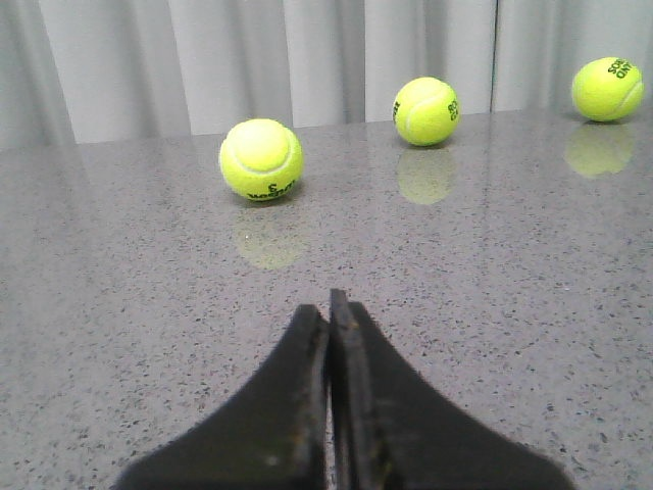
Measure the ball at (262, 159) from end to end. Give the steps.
Actual span: about 6.6 cm
Edge pixels: (219, 159), (302, 159)
Apparent span = 302 - 219 = 83 px
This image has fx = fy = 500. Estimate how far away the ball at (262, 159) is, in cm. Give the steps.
Depth = focal length * actual span / apparent span = 500 * 6.6 / 83 = 39.8 cm
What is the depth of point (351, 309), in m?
0.114
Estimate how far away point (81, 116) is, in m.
0.652
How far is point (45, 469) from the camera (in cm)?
19.0
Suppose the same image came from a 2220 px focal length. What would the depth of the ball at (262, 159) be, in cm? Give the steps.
Depth = focal length * actual span / apparent span = 2220 * 6.6 / 83 = 176.5 cm
